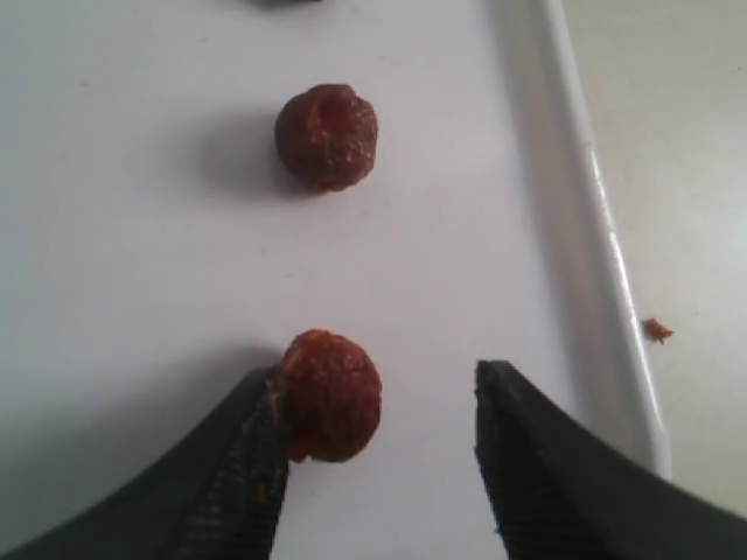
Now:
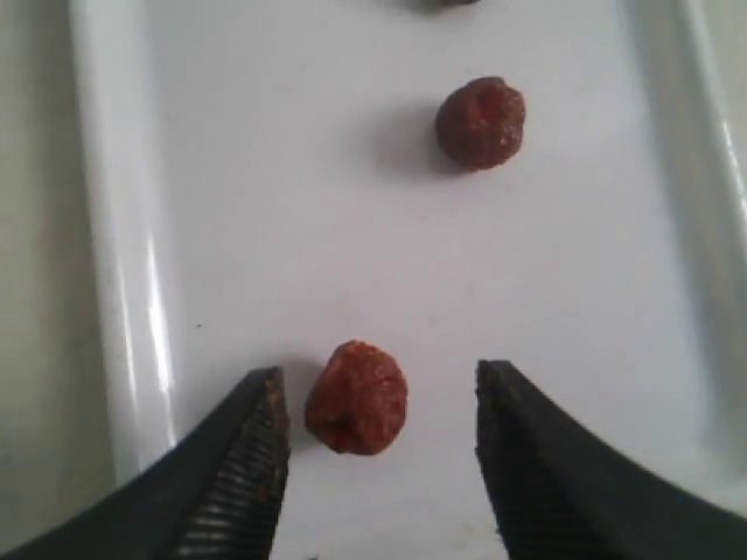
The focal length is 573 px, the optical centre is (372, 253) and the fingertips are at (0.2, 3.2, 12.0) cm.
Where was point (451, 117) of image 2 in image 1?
[290, 127]
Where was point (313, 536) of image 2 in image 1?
out of view
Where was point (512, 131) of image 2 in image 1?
[362, 147]
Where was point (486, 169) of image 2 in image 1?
[338, 191]
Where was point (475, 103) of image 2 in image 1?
[317, 113]
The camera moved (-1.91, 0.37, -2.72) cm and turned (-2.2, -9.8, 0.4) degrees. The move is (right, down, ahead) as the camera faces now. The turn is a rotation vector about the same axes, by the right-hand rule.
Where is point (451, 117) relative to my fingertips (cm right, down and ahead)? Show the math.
Match in image 1: (290, 127)
Lens distortion: small
With the camera's turn undone = (290, 127) rotated by (2.2, 9.8, -0.4) degrees = (387, 105)
Shift in x = 387 - 451 = -64 px
Pixels from centre = 387 - 372 = 15 px
Depth = (focal length * move right - pixels from centre * move ahead) / shift = (573 * (-1.91) - 15 * (-2.72)) / (-64) = (-1094.43 - (-40.8)) / (-64) = -1053.63 / (-64) = 16.5 cm
Right of the camera = (x - centre x) * depth / focal length = (451 - 372) * 16.5 / 573 = 2.3 cm
Down from the camera = (y - centre y) * depth / focal length = (117 - 253) * 16.5 / 573 = -3.9 cm
From the fingertips = (right, down, depth) - fingertips = (2.3, -3.9, 16.5) - (0.2, 3.2, 12.0) = (2.1, -7.1, 4.5) cm
Between the fingers? no
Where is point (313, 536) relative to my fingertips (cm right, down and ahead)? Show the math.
Match in image 1: out of view, so can't triangulate
Depth by eye ≈ 16.4 cm
Right of the camera = (x - centre x) * depth / focal length = (313 - 372) * 16.4 / 573 = -1.7 cm
Down from the camera = (y - centre y) * depth / focal length = (536 - 253) * 16.4 / 573 = 8.1 cm
From the fingertips = (right, down, depth) - fingertips = (-1.7, 8.1, 16.4) - (0.2, 3.2, 12.0) = (-1.9, 4.9, 4.4) cm
Between the fingers? no
